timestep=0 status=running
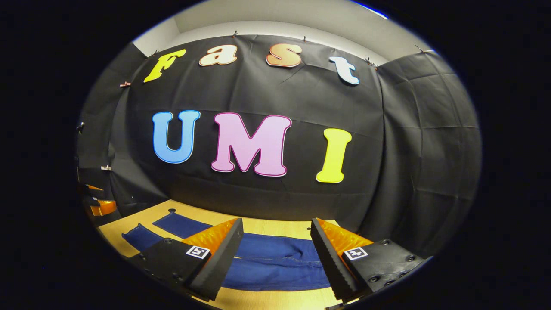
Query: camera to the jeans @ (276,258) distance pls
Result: ~39.3 cm.
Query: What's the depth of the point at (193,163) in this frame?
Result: ~60.8 cm.
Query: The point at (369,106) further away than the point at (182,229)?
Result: Yes.
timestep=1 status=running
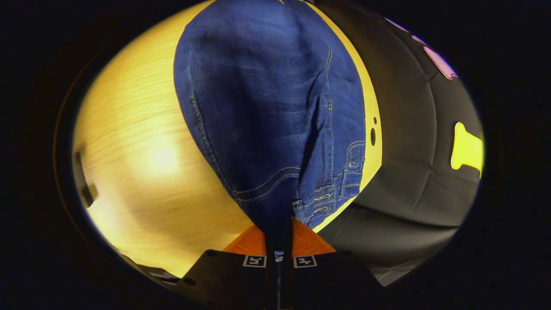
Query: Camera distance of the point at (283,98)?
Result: ~13.1 cm.
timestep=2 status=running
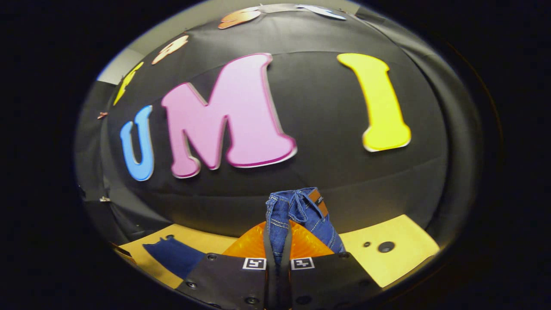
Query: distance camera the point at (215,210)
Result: ~49.3 cm.
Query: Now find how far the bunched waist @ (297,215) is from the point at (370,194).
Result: ~39.6 cm.
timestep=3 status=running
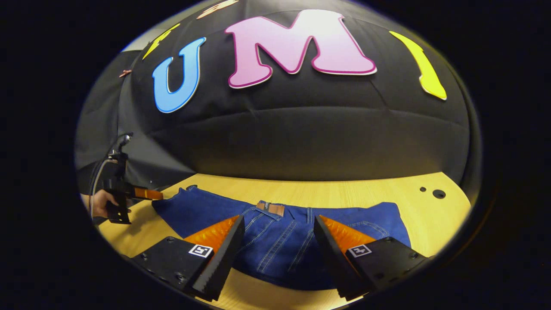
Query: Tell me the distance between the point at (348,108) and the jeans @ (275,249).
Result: ~35.7 cm.
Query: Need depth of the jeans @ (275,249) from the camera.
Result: ~17.9 cm.
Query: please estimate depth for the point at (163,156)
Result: ~58.1 cm.
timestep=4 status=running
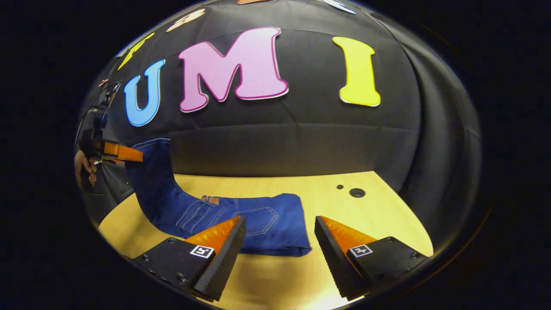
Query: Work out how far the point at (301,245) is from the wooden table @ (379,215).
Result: ~23.5 cm.
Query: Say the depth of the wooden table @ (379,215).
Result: ~26.8 cm.
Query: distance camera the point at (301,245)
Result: ~22.4 cm.
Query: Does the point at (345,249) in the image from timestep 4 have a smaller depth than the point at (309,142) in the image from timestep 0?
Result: Yes.
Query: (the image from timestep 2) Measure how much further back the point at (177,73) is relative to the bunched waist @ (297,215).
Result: ~23.1 cm.
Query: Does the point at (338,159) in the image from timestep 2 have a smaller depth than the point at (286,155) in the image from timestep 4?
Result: Yes.
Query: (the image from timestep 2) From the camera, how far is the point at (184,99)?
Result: ~38.0 cm.
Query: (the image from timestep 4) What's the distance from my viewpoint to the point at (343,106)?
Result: ~35.8 cm.
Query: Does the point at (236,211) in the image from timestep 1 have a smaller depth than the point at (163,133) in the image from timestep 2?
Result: Yes.
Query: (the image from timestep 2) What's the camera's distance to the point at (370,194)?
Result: ~37.4 cm.
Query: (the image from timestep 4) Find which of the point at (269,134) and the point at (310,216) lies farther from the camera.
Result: The point at (269,134).
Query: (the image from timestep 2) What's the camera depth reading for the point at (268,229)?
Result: ~10.7 cm.
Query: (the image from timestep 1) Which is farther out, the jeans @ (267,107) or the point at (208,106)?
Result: The jeans @ (267,107).
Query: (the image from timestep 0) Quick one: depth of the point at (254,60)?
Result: ~57.1 cm.
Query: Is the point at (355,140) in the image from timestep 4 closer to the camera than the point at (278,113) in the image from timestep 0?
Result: Yes.
